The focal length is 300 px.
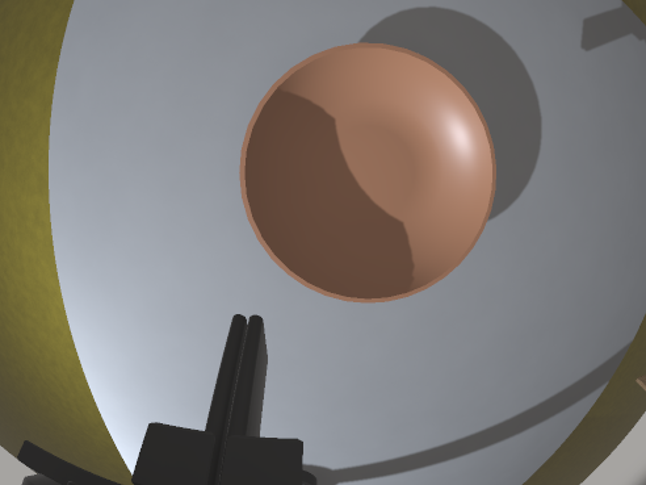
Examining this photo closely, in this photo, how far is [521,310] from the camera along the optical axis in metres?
0.23

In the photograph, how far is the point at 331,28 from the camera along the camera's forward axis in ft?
0.52

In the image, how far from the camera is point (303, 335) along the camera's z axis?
0.743 feet

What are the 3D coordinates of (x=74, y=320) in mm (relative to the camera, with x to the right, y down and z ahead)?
(-258, 81, 222)

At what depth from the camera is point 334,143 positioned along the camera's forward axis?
180 mm

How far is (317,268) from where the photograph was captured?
0.18 metres

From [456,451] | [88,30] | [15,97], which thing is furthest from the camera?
[15,97]

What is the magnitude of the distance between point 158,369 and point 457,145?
0.32 m

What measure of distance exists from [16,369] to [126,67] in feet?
7.75

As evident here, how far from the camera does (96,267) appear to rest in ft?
0.67

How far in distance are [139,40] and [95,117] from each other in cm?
7.0

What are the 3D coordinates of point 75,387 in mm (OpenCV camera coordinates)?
(-1346, 802, 1072)

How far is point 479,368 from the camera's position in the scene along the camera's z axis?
0.25 m

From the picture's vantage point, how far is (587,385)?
0.28 m

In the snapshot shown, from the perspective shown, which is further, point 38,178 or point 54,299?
point 54,299

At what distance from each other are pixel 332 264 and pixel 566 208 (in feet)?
0.71

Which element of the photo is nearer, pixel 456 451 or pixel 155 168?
pixel 155 168
